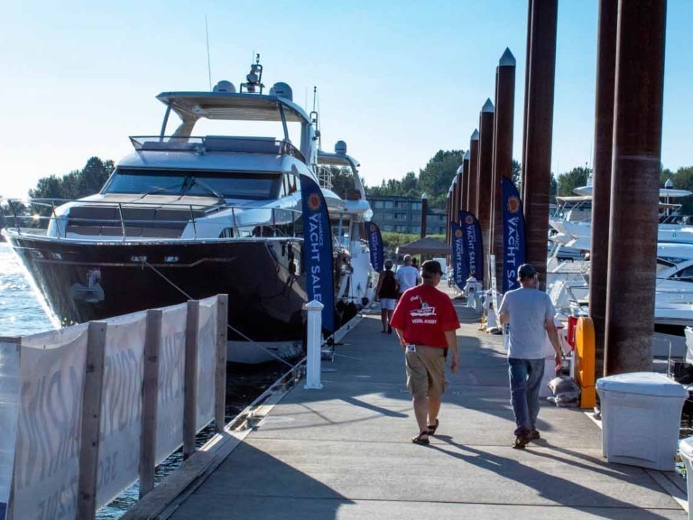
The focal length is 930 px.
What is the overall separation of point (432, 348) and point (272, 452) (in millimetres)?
1750

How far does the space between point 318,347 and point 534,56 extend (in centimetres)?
833

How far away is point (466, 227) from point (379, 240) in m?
6.56

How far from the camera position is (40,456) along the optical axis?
4950 millimetres

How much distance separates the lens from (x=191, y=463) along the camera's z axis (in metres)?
7.77

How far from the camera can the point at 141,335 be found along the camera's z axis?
6640mm

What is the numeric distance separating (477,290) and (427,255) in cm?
3102

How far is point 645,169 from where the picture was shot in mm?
9656

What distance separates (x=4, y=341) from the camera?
177 inches

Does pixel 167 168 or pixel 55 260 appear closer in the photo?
pixel 55 260

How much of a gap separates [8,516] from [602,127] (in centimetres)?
1034

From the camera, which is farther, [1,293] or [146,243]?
[1,293]

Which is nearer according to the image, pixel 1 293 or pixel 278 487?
pixel 278 487

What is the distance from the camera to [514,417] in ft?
30.9

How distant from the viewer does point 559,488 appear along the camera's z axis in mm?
7143

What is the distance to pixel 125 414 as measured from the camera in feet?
21.1

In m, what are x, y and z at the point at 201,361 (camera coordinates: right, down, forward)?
(-1.34, 0.94, 8.67)

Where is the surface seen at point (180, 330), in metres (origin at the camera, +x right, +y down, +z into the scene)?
(-1.38, 0.59, 7.83)

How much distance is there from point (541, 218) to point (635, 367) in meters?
8.88

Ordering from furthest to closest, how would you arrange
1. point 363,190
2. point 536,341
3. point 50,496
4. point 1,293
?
1. point 1,293
2. point 363,190
3. point 536,341
4. point 50,496

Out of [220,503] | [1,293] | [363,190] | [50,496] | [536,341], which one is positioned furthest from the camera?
[1,293]

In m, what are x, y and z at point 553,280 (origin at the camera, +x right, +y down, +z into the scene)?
(6.15, 0.60, 27.39)

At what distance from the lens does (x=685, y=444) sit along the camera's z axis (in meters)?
5.14
